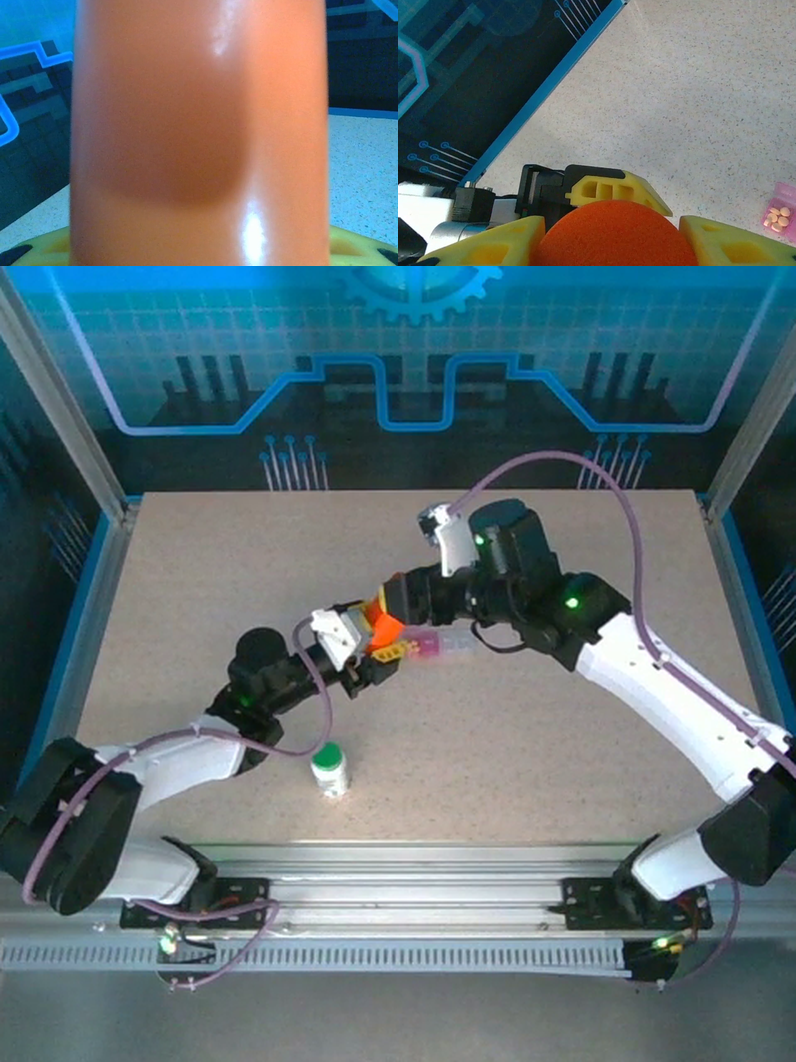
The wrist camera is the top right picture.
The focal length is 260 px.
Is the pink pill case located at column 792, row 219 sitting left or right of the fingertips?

From what I can see, right.

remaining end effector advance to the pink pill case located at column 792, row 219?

6.3 inches from the fingertips.

